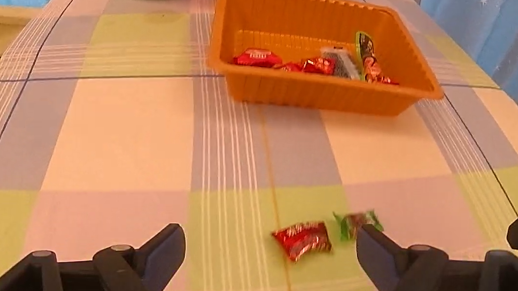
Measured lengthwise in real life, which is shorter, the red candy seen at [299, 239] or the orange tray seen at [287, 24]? red candy
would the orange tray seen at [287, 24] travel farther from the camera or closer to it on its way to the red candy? closer
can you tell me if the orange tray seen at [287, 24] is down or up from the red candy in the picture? up
